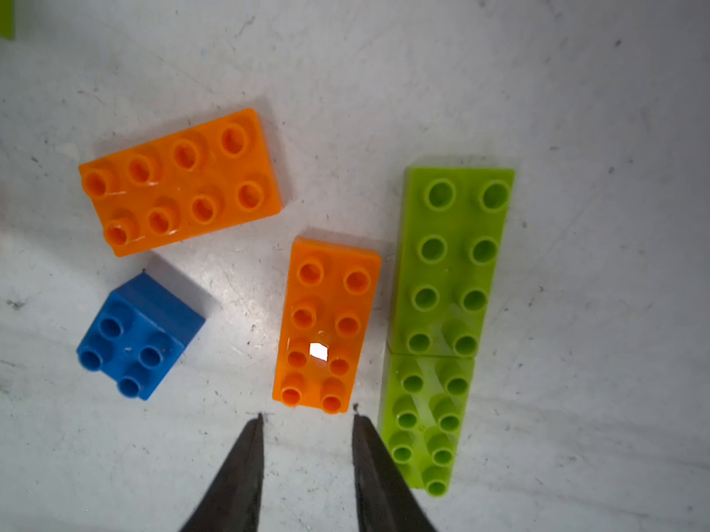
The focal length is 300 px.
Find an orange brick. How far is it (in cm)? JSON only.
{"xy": [192, 183], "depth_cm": 10.1}
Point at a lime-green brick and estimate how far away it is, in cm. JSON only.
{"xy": [426, 383], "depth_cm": 11.6}
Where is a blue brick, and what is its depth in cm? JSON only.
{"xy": [145, 326], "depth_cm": 10.7}
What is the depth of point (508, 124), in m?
0.10
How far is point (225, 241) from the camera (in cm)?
11.6
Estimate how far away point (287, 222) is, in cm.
11.2
